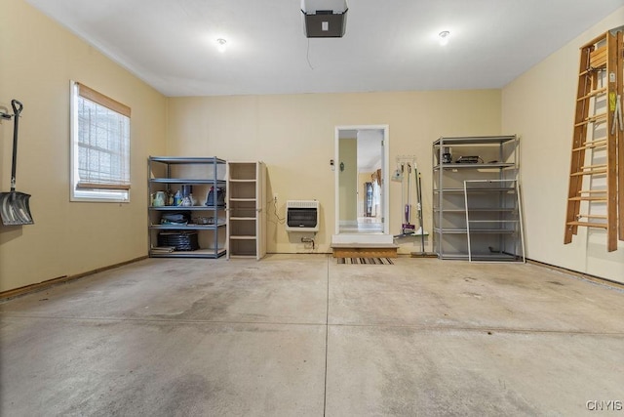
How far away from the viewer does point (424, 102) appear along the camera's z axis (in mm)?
4656

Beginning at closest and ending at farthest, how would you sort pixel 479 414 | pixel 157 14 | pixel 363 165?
pixel 479 414
pixel 157 14
pixel 363 165

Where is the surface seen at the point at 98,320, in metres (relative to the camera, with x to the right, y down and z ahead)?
(-1.63, 0.86, 1.96)

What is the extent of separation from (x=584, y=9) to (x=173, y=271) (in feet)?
18.3

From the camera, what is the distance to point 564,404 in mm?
1133

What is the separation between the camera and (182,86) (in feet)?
14.7

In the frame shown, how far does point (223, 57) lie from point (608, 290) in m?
5.28

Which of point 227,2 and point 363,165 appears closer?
point 227,2

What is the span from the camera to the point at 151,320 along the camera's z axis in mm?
1955

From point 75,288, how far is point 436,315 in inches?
141

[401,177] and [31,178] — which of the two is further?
[401,177]

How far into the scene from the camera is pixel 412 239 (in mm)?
4648

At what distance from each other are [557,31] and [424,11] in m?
1.74

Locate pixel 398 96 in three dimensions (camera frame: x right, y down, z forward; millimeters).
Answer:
(1576, -2048, 4691)

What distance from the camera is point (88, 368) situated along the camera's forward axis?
138 centimetres

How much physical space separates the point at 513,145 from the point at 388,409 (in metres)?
4.80

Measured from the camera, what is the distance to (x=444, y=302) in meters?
2.33

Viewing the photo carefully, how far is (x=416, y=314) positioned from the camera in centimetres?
205

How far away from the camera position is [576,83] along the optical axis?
3.15 m

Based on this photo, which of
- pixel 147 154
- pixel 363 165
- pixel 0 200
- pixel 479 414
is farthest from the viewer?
pixel 363 165

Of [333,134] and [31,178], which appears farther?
[333,134]

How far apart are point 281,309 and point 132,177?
11.4 feet

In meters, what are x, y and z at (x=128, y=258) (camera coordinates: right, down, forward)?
(-2.81, 0.76, 3.93)
